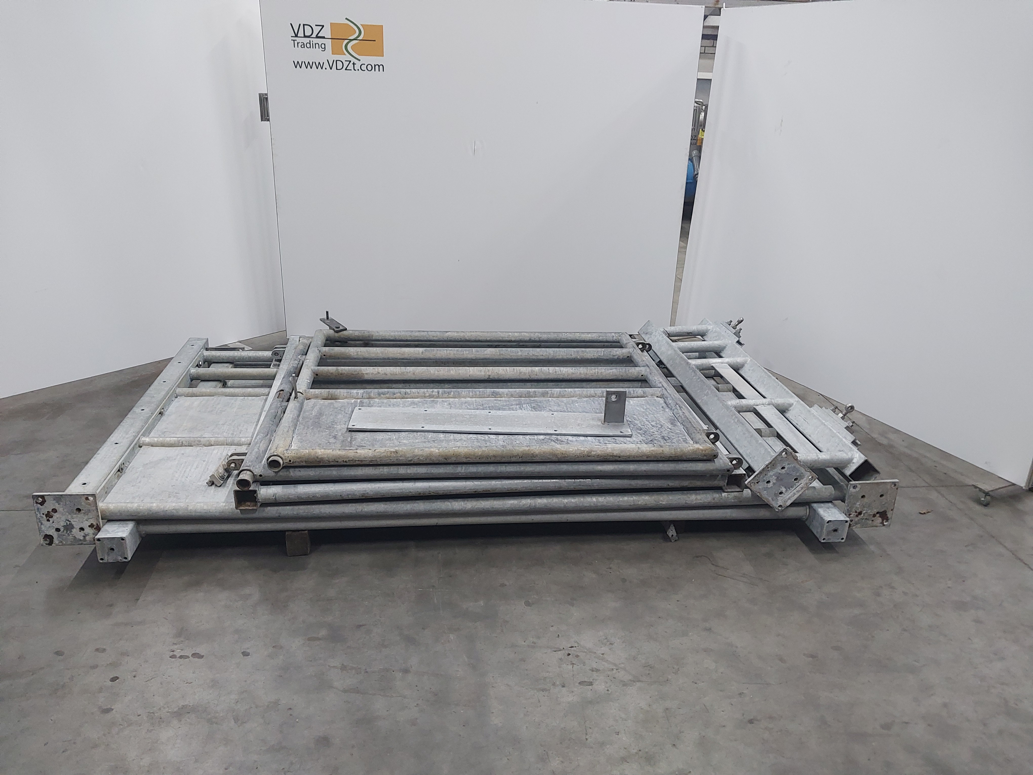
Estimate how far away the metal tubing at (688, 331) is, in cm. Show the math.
Opposite edges: (664, 331), (710, 329)
Real size: about 25.9 cm
Size in the image = sqrt((710 - 664)^2 + (331 - 329)^2) = 46 px
Focal length: about 810 px
Depth = focal length * real size / size in the image = 810 * 25.9 / 46 = 456.1 cm
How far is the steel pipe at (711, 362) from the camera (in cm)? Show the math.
Opposite edges: (688, 361), (749, 359)
Real size: about 31.2 cm
Size in the image = sqrt((749 - 688)^2 + (361 - 359)^2) = 61 px
Depth = focal length * real size / size in the image = 810 * 31.2 / 61 = 414.3 cm
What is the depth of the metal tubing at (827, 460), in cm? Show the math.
Opposite edges: (797, 460), (852, 458)
Real size: about 20.4 cm
Size in the image = sqrt((852 - 797)^2 + (460 - 458)^2) = 55 px
Depth = focal length * real size / size in the image = 810 * 20.4 / 55 = 300.4 cm
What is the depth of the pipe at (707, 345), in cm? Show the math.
Opposite edges: (675, 345), (734, 343)
Real size: about 31.0 cm
Size in the image = sqrt((734 - 675)^2 + (345 - 343)^2) = 59 px
Depth = focal length * real size / size in the image = 810 * 31.0 / 59 = 425.6 cm
